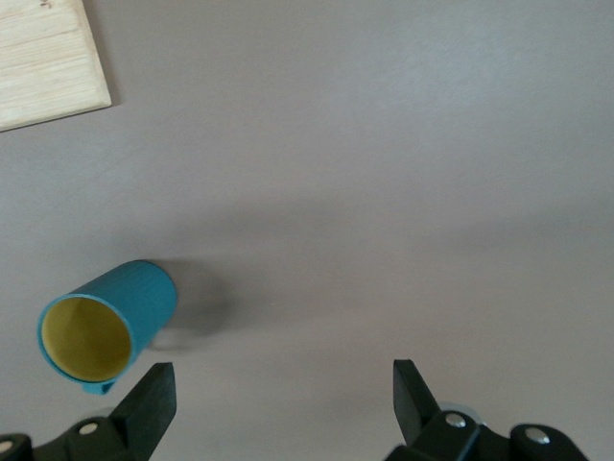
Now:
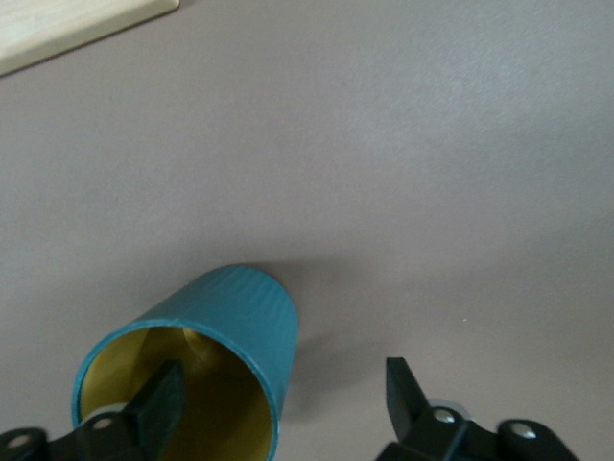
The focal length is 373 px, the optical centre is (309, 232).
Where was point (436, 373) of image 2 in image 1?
[256, 331]
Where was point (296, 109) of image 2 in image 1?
[179, 172]
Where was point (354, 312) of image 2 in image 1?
[210, 293]
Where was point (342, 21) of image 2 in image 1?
[208, 124]
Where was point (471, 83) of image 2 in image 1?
[280, 168]
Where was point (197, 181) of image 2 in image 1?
[119, 208]
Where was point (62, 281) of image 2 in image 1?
[34, 260]
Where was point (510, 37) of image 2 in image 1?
[303, 145]
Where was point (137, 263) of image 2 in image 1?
[82, 253]
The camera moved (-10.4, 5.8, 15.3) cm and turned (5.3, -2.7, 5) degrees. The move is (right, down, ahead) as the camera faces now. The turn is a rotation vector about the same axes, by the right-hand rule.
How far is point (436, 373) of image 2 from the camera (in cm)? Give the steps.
Same point in image 1: (256, 331)
Lens distortion: small
Without the rotation = (256, 331) rotated by (-5.3, 2.7, -5) degrees = (283, 372)
Parallax in x = 283 - 436 = -153 px
Pixels from centre = 283 - 309 = -26 px
Depth = (focal length * move right - pixels from centre * move ahead) / parallax = (373 * (-10.4) - (-26) * 15.3) / (-153) = (-3879.2 - (-397.8)) / (-153) = -3481.4 / (-153) = 22.8 cm
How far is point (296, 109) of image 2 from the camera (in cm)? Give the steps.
Same point in image 1: (179, 172)
Lens distortion: small
Without the rotation = (179, 172) rotated by (-5.3, 2.7, -5) degrees = (196, 218)
Parallax in y = 218 - 109 = 109 px
Pixels from centre = 218 - 232 = -14 px
Depth = (focal length * move down - pixels from centre * move ahead) / parallax = (373 * 5.8 - (-14) * 15.3) / 109 = (2163.4 - (-214.2)) / 109 = 2377.6 / 109 = 21.8 cm
